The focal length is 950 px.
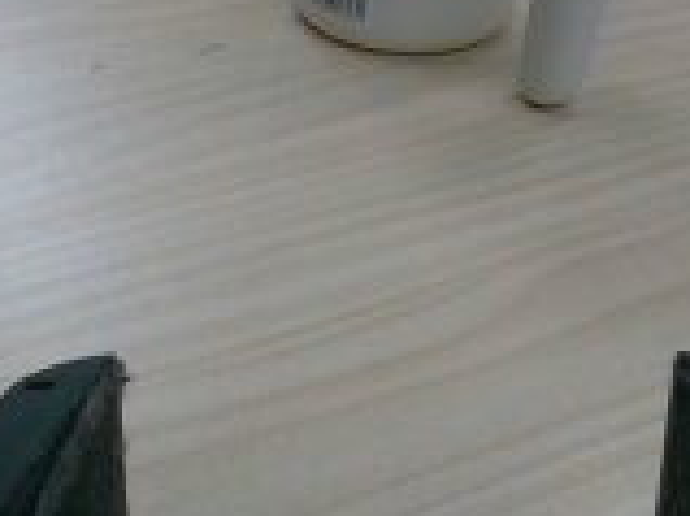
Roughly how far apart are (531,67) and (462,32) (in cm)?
3.1

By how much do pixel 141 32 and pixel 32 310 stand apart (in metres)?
0.128

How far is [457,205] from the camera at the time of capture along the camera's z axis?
0.227m

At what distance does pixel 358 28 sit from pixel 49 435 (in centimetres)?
22.0

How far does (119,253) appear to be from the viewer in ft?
0.672

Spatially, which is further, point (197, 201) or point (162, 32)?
point (162, 32)

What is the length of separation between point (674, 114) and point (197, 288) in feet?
0.486

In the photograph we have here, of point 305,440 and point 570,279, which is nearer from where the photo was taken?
point 305,440

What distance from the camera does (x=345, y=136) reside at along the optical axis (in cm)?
24.9

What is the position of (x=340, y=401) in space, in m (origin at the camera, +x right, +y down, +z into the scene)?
(-0.001, 0.027, 0.175)

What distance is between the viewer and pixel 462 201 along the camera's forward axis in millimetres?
229

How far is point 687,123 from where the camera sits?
0.264m

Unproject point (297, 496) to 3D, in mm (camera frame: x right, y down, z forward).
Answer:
(-8, 41, 157)

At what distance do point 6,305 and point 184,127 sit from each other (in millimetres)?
77

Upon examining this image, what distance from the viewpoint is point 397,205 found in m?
0.226

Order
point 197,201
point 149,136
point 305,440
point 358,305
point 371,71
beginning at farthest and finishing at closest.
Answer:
1. point 371,71
2. point 149,136
3. point 197,201
4. point 358,305
5. point 305,440

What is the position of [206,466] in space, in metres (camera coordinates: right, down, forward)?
(-0.024, 0.036, 0.161)

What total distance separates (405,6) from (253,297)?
11.6 centimetres

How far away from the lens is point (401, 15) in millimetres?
276

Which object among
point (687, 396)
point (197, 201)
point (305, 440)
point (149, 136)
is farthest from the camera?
point (149, 136)

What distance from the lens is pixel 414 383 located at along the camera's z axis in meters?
0.180

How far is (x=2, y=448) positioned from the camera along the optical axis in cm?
7.7
